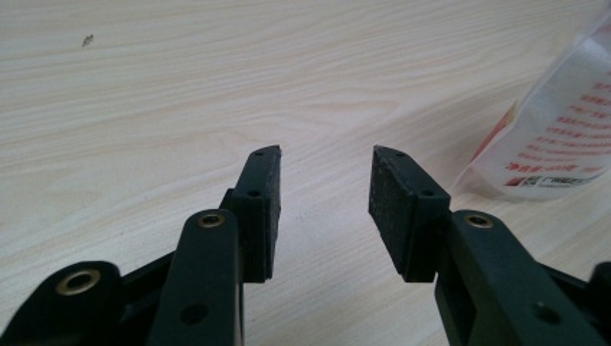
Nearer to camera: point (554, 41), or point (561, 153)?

point (561, 153)

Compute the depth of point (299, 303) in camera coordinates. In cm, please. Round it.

14

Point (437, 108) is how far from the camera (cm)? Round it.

24

